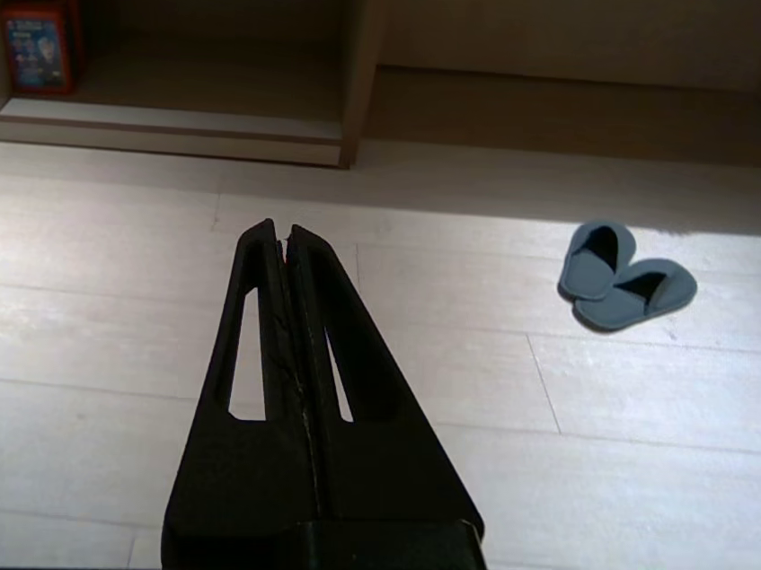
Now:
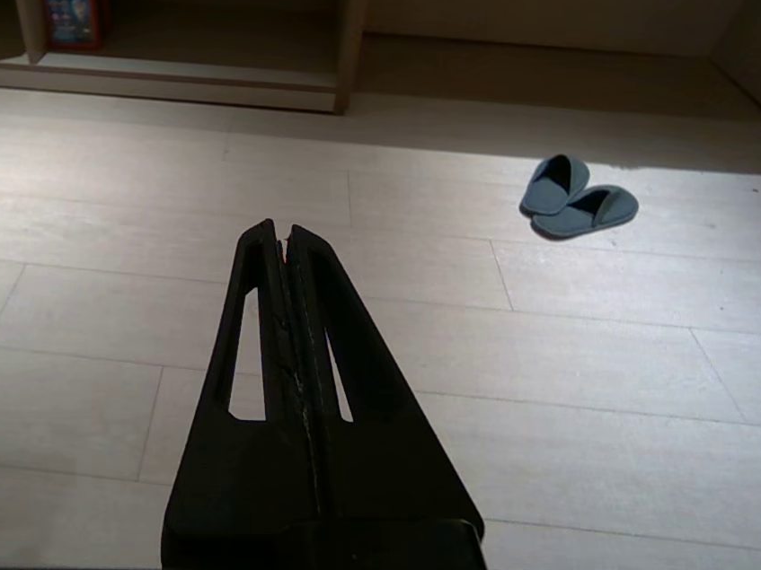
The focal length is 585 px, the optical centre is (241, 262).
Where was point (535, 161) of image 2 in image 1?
[573, 226]
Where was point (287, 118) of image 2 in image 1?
[286, 174]
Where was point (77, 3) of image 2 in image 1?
[45, 43]
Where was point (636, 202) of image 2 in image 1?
[693, 280]
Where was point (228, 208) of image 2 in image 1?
[218, 296]
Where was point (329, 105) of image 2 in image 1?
[333, 158]
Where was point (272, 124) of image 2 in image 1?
[269, 182]
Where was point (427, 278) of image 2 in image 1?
[455, 390]
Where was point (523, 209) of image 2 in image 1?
[563, 292]
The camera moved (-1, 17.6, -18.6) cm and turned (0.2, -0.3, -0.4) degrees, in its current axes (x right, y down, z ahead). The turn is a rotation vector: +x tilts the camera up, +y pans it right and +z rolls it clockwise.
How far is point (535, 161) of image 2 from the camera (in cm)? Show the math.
Same point in image 1: (573, 226)
Lens distortion: small
Corrected for the turn = (573, 226) rotated by (-0.2, 0.3, 0.4) degrees = (577, 230)
Disparity in y = 230 - 161 = 69 px
Pixels from centre = 230 - 262 = -32 px
Depth = (focal length × move down - pixels from centre × move ahead) / disparity = (585 × 17.6 - (-32) × (-18.6)) / 69 = (10296 - 595.2) / 69 = 9700.8 / 69 = 140.6 cm
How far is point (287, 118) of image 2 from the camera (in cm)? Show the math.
Same point in image 1: (286, 174)
Lens distortion: small
Corrected for the turn = (286, 174) rotated by (-0.2, 0.3, 0.4) degrees = (290, 176)
Disparity in y = 176 - 118 = 58 px
Pixels from centre = 176 - 262 = -86 px
Depth = (focal length × move down - pixels from centre × move ahead) / disparity = (585 × 17.6 - (-86) × (-18.6)) / 58 = (10296 - 1599.6) / 58 = 8696.4 / 58 = 149.9 cm
